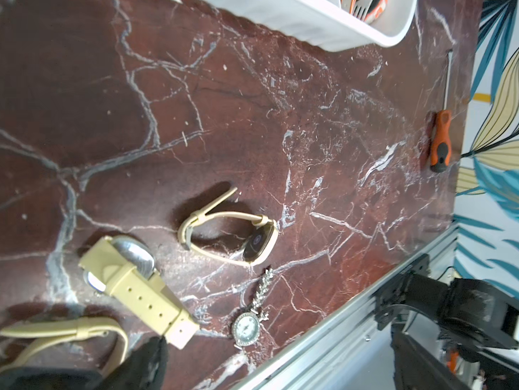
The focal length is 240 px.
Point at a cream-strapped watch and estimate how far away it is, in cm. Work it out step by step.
Location: (120, 271)
Edge pixels: (92, 246), (199, 325)
Size in the image = √((199 - 92)² + (325 - 246)²) = 133 px
True size ≈ 7.5 cm
Depth = focal length · true size / size in the image = 240 · 7.5 / 133 = 13.5 cm
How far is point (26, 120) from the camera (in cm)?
11.8
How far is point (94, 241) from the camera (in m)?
0.145
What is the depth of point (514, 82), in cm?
51.5
